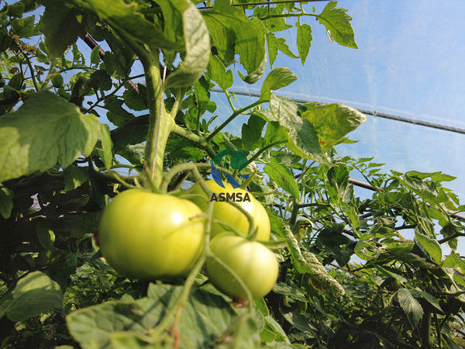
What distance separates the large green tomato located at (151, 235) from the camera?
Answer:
Looks like 20.3 centimeters.
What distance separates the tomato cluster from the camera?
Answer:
Looks like 20.8 centimeters.
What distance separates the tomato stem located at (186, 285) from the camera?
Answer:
Looks like 18.6 centimeters.
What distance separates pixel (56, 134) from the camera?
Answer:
Looks like 25.5 centimeters.
